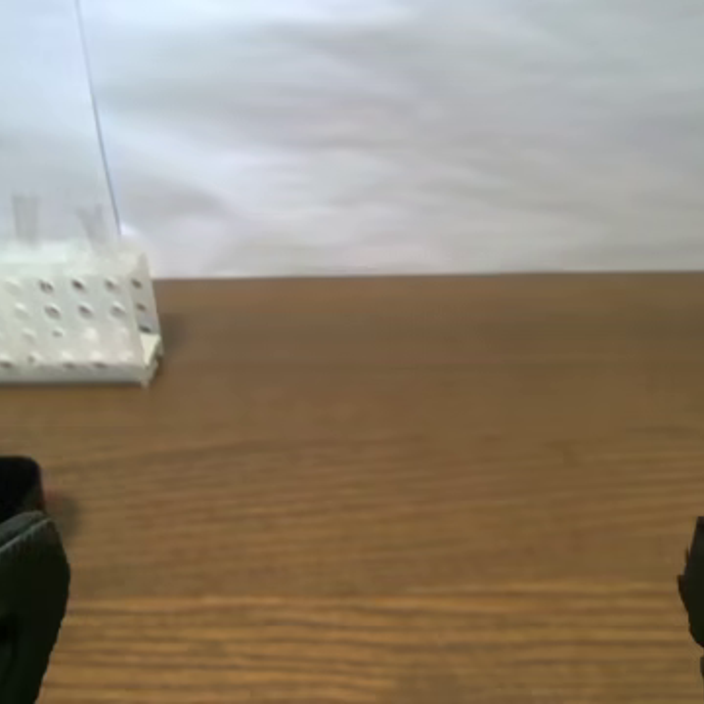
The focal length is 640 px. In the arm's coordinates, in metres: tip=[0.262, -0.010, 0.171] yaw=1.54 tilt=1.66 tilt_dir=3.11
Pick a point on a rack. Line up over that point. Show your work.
Rack: pixel (14, 315)
Going straight down, the gripper lands: below the image
Offset right in the image ≈ -0.268 m
Offset up in the image ≈ 0.307 m
Image right, in the arm's axes = (cos(yaw), sin(yaw)) = (cos(1.54), sin(1.54)) = (0.031, 1.000)
Image up, in the arm's axes = (-sin(yaw), cos(yaw)) = (-1.000, 0.031)
Move = offset right × image right + offset up × image up = -0.268 × (0.031, 1.000) + 0.307 × (-1.000, 0.031) = (-0.315, -0.258) m
New position = tip + move = (0.262, -0.010) + (-0.315, -0.258) = (-0.053, -0.268) m
Length of the move = √((-0.315)² + (-0.258)²) = 0.407 m
Lined up to begin with (within 0.02 m)? 0.407 ≥ 0.02, so no
